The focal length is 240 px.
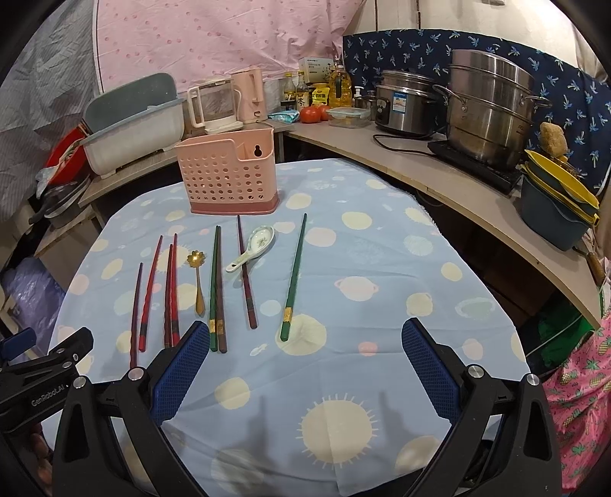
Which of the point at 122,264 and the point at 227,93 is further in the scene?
the point at 227,93

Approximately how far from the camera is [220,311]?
0.846 feet

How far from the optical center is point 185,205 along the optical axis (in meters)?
0.47

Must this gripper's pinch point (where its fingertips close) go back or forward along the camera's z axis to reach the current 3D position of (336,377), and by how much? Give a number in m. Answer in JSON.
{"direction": "forward", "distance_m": 0.073}

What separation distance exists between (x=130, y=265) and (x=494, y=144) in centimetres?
84.7

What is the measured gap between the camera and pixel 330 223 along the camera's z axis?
39.0 centimetres

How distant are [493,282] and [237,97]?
108.2cm

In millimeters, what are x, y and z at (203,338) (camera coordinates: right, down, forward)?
(-49, 38, 99)

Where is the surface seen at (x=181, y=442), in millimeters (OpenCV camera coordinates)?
(-116, 171, 145)

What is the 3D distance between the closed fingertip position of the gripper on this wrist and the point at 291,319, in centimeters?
13.0

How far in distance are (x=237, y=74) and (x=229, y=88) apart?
8.6 centimetres

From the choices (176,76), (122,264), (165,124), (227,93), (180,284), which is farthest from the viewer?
(227,93)

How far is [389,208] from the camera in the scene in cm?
42.6

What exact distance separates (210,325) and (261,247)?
0.470 feet

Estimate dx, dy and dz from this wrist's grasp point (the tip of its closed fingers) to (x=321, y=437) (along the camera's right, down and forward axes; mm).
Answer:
(11, 117, 30)

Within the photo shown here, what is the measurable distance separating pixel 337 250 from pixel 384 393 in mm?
206

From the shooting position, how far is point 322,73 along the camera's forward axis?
3.408 ft

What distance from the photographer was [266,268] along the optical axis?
0.32 m

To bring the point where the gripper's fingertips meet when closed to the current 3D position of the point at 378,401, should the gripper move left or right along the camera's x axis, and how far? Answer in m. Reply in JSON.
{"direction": "right", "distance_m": 0.064}

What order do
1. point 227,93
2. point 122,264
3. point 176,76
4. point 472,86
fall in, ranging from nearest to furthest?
point 122,264, point 472,86, point 176,76, point 227,93

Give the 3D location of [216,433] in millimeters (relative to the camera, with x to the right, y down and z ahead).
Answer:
(-82, 158, 158)

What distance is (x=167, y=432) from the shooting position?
0.15m

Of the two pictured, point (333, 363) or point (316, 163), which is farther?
point (316, 163)

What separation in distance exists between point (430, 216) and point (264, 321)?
1.455 feet

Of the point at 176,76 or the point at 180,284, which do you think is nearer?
the point at 180,284

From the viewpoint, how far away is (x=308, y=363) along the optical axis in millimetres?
214

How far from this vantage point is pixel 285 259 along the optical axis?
32.7cm
